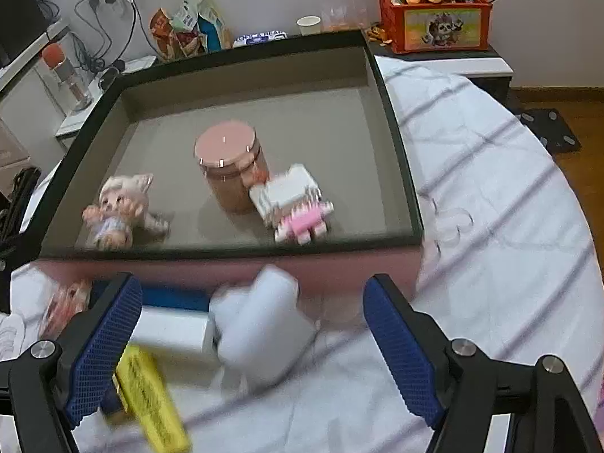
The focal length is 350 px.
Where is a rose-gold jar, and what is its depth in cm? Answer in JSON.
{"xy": [227, 151], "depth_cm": 23.5}
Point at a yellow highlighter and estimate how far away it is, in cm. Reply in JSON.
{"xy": [138, 376], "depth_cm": 19.0}
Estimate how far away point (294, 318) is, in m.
0.169
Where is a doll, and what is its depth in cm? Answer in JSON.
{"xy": [122, 204], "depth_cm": 24.3}
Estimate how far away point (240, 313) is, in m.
0.171
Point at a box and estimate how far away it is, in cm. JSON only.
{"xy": [315, 100], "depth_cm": 33.6}
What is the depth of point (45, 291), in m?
0.264
